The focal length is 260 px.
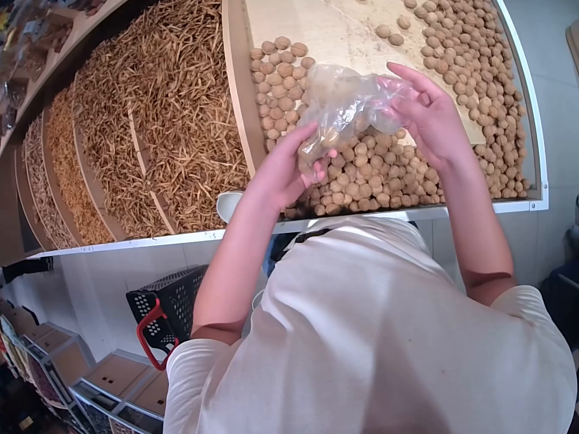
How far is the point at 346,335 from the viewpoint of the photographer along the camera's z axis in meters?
0.239

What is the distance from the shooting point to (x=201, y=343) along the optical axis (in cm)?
31.4

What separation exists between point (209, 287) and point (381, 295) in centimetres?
25.0

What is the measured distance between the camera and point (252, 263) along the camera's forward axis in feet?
1.265

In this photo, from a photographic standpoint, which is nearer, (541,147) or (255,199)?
(255,199)

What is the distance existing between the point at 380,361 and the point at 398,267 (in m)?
0.122

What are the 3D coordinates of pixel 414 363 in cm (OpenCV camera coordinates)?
(10.2, 12.5, 17.7)

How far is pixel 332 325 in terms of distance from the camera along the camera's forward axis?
10.13 inches

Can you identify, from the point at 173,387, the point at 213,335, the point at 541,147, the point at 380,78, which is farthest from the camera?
the point at 541,147

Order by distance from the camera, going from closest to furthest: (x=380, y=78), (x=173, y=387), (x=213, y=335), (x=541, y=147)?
(x=173, y=387) < (x=380, y=78) < (x=213, y=335) < (x=541, y=147)

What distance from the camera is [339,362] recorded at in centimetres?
21.5

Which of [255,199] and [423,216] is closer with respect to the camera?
[255,199]

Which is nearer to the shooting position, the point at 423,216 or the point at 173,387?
the point at 173,387

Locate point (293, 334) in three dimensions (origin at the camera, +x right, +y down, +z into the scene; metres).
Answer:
(0.001, 0.126, 0.264)

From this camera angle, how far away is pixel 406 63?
47.3cm

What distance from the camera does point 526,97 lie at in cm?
41.8

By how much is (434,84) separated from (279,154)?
22.8 cm

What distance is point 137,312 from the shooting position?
1.282 meters

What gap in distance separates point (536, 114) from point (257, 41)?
0.723 m

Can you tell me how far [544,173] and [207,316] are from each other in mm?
819

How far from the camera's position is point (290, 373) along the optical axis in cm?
21.4

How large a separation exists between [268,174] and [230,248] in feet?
0.386

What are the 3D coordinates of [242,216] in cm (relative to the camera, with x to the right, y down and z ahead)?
(-6.6, -0.1, 36.5)
